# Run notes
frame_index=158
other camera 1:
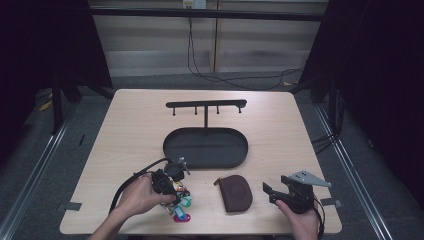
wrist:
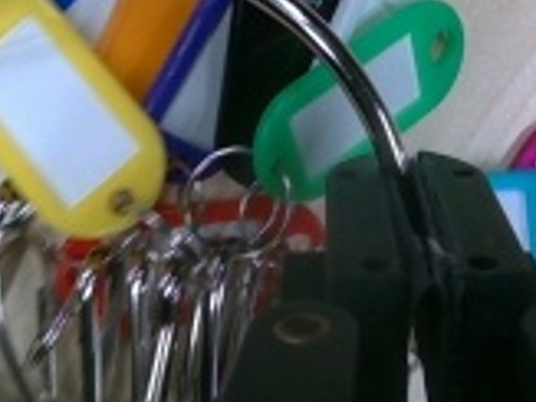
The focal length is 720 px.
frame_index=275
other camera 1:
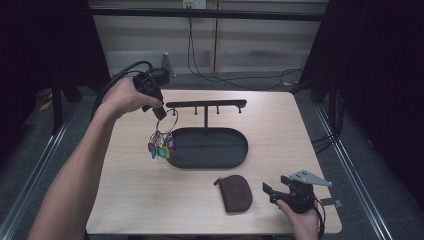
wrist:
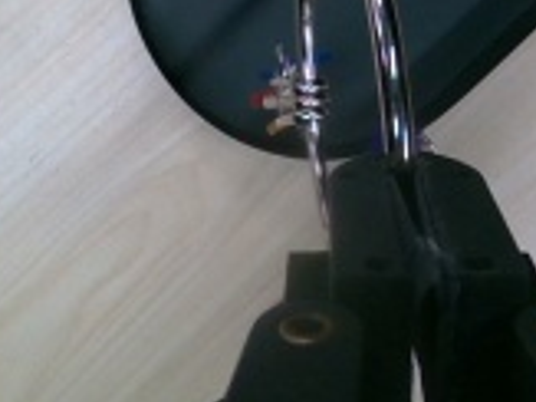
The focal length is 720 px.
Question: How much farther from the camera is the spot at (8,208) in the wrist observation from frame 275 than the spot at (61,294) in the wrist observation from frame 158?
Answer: 0.187 metres

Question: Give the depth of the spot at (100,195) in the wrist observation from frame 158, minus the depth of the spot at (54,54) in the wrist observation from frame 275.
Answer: -0.187 metres

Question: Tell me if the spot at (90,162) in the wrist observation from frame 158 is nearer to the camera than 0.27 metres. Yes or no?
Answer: yes

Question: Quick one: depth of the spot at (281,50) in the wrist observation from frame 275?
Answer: 0.300 metres

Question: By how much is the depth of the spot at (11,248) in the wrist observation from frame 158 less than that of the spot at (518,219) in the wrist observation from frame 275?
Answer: 0.202 metres

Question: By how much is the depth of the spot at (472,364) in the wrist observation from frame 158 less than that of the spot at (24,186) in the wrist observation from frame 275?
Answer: 0.231 metres

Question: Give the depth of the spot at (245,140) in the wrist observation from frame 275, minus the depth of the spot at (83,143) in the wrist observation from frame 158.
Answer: 0.196 metres

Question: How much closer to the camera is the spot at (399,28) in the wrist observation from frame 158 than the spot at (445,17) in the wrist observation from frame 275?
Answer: 0.190 metres

